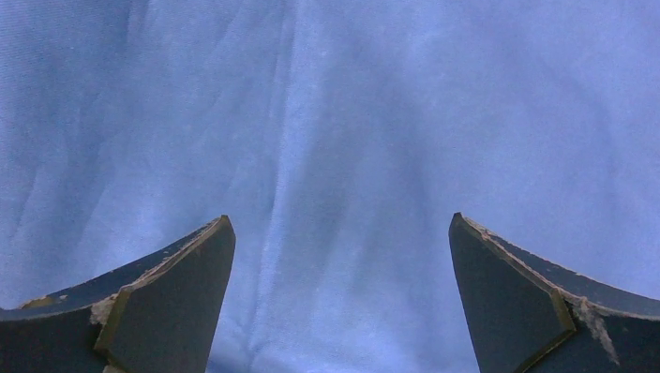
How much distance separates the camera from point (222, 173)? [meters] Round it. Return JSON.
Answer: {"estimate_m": 0.21}
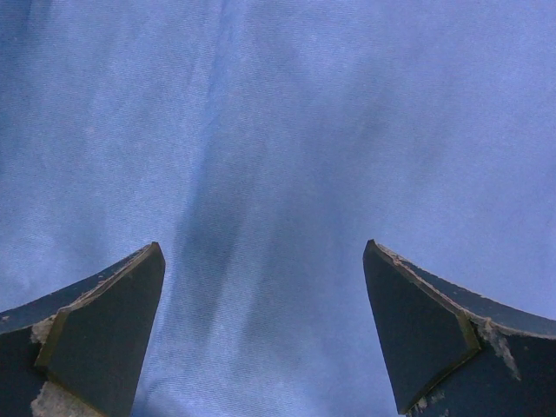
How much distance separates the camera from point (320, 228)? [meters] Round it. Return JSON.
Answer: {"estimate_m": 0.19}
